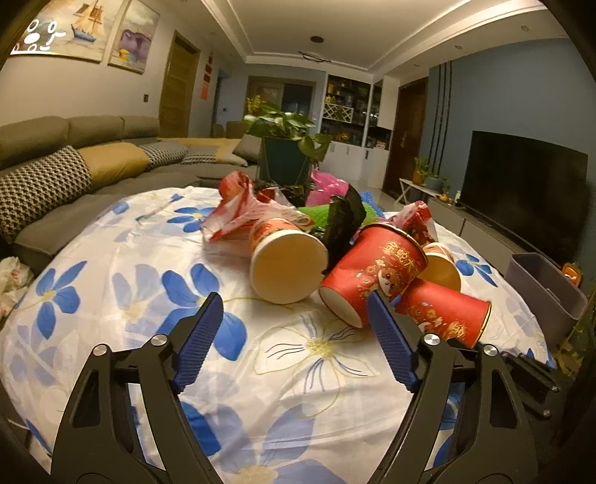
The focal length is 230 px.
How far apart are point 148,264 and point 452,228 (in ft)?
7.575

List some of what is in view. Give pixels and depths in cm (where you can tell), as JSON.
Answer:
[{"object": "pink bag", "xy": [328, 186], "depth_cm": 38.9}, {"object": "red cup", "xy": [373, 276], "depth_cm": 18.3}, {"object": "sofa", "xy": [56, 179]}, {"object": "TV", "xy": [522, 186]}, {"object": "grey bin", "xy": [540, 287]}, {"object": "potted plant", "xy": [287, 149], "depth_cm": 66.8}]

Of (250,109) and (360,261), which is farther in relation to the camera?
(250,109)

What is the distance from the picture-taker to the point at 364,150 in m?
4.653

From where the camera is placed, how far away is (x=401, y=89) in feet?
11.590

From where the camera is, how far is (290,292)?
0.211 metres

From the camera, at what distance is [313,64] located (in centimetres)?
392.3

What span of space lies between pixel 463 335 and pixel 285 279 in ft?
0.549

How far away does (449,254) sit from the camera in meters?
0.229

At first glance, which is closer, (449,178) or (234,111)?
(449,178)

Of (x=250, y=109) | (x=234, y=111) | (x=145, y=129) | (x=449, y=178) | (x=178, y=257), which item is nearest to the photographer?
(x=178, y=257)

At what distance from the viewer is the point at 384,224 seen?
211 mm

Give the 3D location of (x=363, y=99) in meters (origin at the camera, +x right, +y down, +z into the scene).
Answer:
(1.521, -3.130, 4.297)

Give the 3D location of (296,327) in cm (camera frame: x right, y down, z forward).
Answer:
(0.1, 7.9, 19.0)

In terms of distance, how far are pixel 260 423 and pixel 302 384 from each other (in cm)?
4.3

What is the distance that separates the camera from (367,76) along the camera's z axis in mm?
3985

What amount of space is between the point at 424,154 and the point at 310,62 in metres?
3.212

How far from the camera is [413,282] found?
19.1cm
